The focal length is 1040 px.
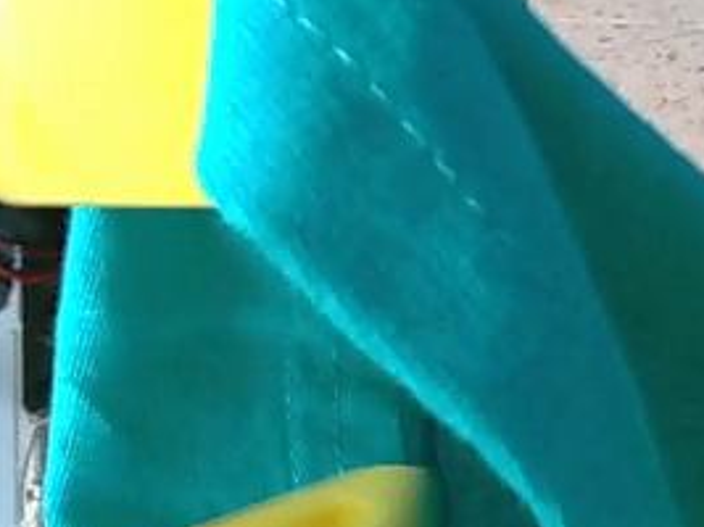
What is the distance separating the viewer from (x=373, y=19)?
6.1cm

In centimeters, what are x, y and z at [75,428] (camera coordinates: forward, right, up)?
(12.7, -3.0, -1.8)

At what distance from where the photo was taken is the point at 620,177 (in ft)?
0.240

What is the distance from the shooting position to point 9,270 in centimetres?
44.3

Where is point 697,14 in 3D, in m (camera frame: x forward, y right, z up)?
(0.384, 0.135, 0.097)

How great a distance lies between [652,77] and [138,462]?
0.304 metres

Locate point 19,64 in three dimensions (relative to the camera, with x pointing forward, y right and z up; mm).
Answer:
(75, -22, 14)

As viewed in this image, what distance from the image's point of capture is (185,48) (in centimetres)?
7.1

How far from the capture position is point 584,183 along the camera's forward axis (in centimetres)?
7.3

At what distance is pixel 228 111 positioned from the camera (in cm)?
6.0

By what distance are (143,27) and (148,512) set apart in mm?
75

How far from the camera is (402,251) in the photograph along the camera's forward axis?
58 millimetres

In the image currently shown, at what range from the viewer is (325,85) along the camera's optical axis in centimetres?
6.0

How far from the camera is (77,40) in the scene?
2.86 inches
